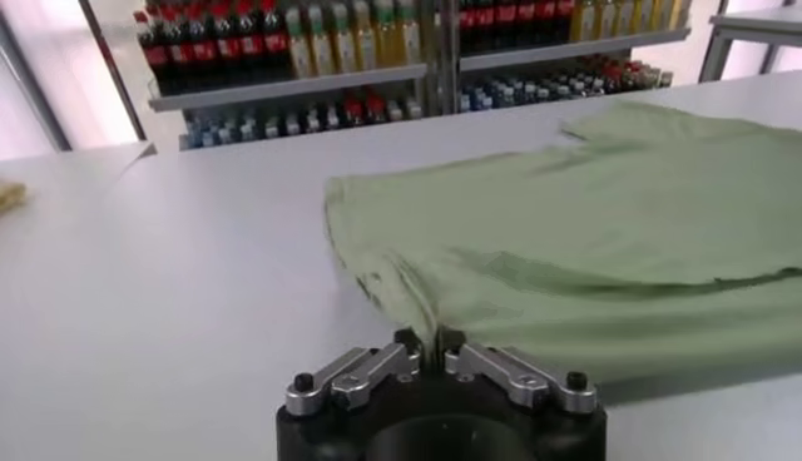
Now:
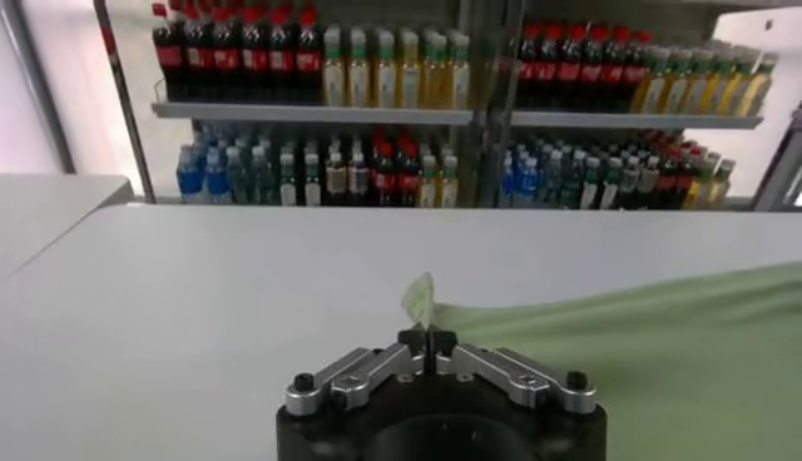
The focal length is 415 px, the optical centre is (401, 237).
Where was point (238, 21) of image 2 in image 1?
[209, 16]
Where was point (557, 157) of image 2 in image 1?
[509, 93]
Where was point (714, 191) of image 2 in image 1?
hidden
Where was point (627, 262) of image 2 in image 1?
[507, 136]
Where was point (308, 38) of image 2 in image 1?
[272, 21]
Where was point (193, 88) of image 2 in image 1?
[181, 82]
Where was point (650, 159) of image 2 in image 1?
[595, 82]
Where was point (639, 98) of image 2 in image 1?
[575, 28]
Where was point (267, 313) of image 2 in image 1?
[263, 192]
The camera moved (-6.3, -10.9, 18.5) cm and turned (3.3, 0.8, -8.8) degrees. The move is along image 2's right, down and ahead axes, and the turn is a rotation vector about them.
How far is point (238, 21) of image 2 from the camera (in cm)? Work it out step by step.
In image 1: (209, 16)
Lens distortion: small
Corrected for the turn = (209, 16) rotated by (-3.3, -0.8, 8.8) degrees = (241, 18)
Parallax in x = 241 - 238 = 3 px, too small to triangulate
Depth by eye ≈ 108.3 cm
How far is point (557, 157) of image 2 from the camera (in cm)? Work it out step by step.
In image 1: (509, 93)
Lens distortion: small
Corrected for the turn = (509, 93) rotated by (-3.3, -0.8, 8.8) degrees = (520, 137)
Parallax in x = 520 - 557 = -37 px
Pixels from centre = 520 - 401 = 119 px
Depth = (focal length · move right - pixels from centre · move ahead) / parallax = (415 · (-6.3) - 119 · 18.5) / (-37) = (-2614.5 - 2201.5) / (-37) = -4816 / (-37) = 130.2 cm
